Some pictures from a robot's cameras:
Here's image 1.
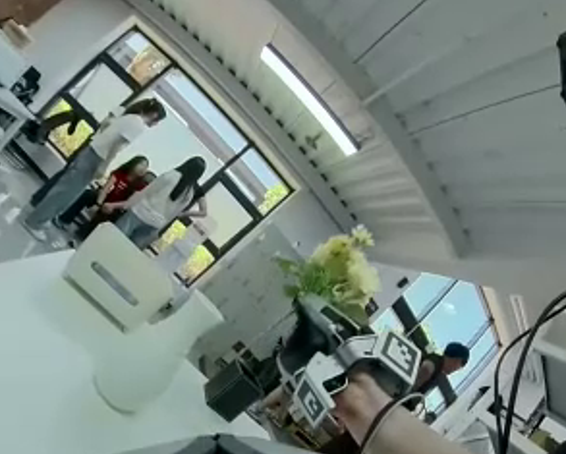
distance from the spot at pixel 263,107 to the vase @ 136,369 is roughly 4.23 m
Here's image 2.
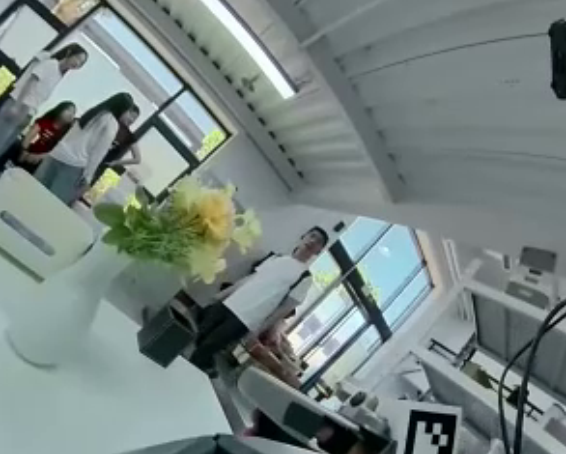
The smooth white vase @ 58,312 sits 0.28 m from the camera.
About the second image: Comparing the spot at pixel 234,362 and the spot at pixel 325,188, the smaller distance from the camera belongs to the spot at pixel 234,362.
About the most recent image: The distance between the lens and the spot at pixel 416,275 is 5.04 m.
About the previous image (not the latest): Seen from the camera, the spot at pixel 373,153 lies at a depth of 3.15 m.
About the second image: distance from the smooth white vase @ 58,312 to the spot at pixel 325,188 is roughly 4.06 m
